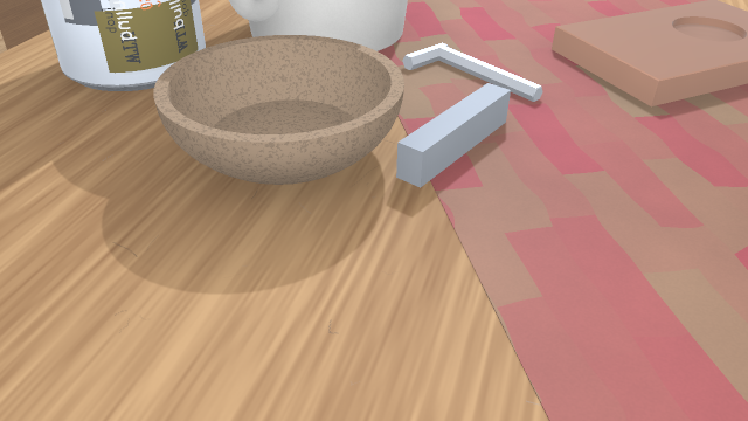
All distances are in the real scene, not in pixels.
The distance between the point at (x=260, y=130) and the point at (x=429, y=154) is 0.067m.
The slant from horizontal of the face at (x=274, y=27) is 84°.
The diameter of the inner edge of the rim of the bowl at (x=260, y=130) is 0.078m.
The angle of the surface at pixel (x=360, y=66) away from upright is 11°.
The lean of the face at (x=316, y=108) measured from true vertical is 89°.
